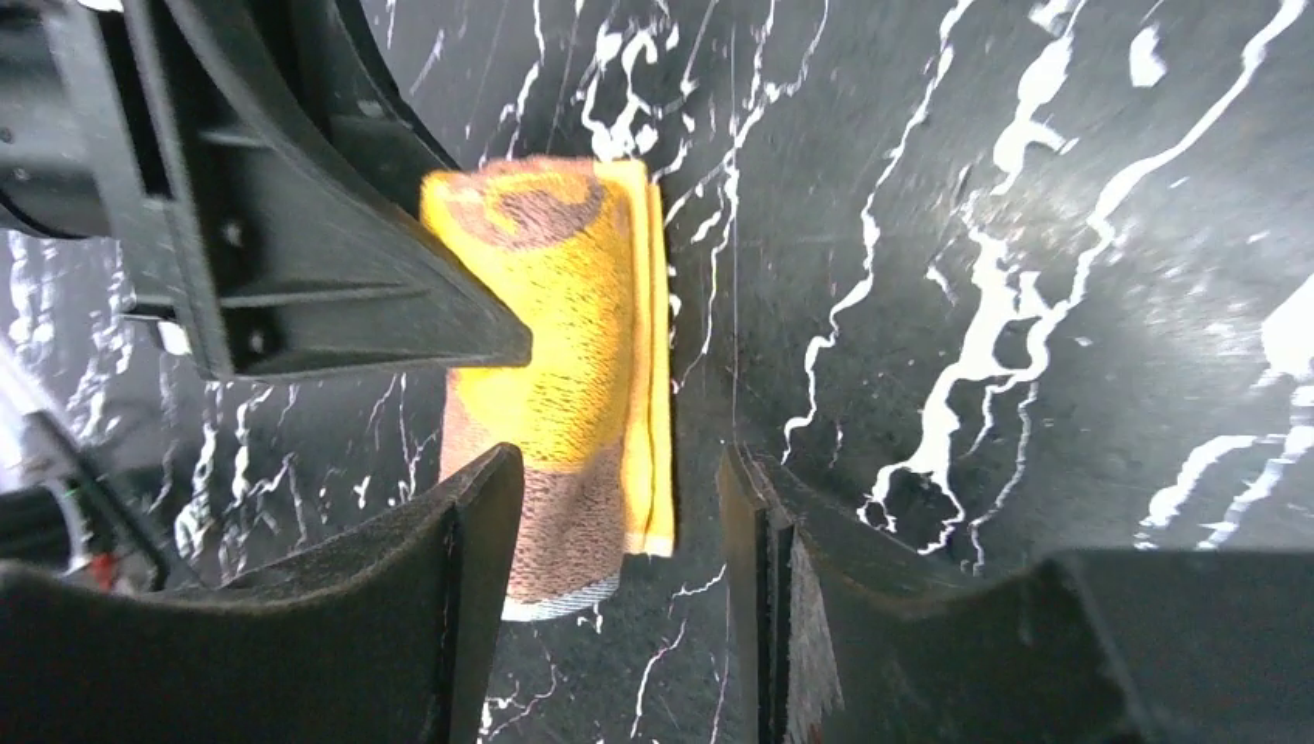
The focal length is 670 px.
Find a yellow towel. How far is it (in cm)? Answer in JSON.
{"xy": [549, 223], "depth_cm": 17.4}
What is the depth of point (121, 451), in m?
0.437
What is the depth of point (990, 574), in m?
0.173
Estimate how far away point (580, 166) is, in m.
0.189
